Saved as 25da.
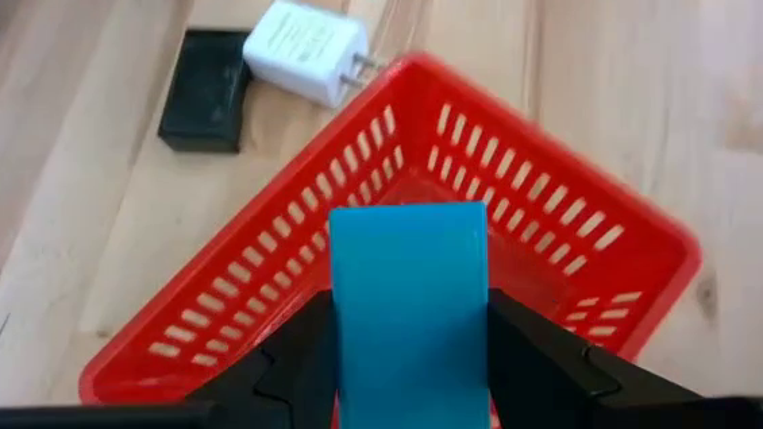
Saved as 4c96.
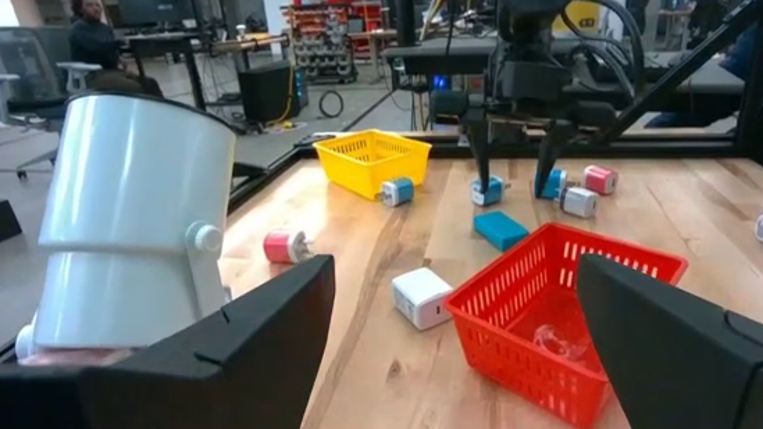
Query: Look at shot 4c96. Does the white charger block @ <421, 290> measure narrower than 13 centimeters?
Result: yes
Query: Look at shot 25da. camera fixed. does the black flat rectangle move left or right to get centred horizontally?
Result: right
